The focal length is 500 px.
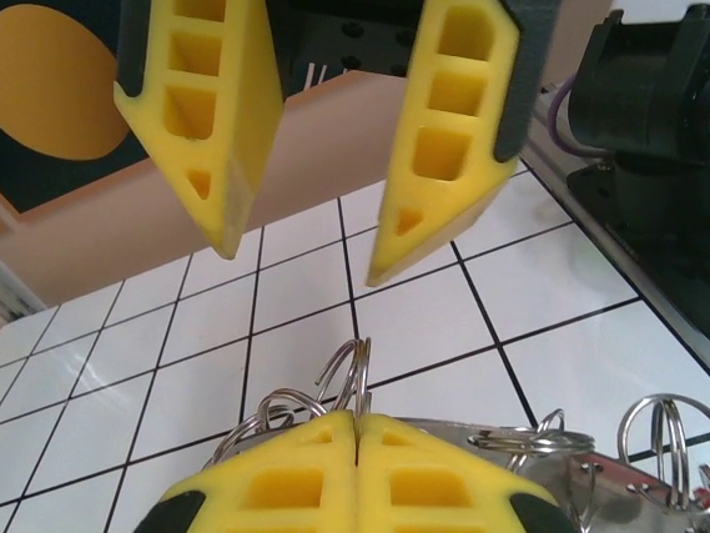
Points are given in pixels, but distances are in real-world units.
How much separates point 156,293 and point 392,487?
0.56 metres

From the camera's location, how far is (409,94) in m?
0.10

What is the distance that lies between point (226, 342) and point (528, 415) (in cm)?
27.6

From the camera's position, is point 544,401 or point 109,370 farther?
point 109,370

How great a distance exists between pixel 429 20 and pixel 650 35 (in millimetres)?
251

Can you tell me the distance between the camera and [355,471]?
7.1 centimetres

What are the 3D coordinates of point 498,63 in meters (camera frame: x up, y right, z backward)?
(0.040, 0.029, -0.097)

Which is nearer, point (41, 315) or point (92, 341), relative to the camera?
point (92, 341)

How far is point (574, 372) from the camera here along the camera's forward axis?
306mm

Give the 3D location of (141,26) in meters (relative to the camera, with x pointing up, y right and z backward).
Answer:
(0.049, -0.043, -0.098)

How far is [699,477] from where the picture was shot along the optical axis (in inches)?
9.37

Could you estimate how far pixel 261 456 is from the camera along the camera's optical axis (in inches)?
2.96

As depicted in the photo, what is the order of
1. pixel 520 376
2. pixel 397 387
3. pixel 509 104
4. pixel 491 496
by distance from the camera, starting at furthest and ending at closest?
1. pixel 397 387
2. pixel 520 376
3. pixel 509 104
4. pixel 491 496

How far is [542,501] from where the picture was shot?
64 mm

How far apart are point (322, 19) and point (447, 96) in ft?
0.20

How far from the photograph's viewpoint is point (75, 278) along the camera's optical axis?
72.8 cm

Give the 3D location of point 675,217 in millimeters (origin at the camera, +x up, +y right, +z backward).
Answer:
(33, 215, -329)

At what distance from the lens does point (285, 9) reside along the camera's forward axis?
0.436ft

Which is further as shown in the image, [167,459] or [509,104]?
[167,459]

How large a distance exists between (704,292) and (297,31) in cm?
29.6

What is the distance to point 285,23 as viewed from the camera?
0.14 meters

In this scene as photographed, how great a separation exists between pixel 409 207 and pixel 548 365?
0.26 metres

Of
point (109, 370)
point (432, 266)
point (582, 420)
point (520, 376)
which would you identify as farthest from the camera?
point (109, 370)
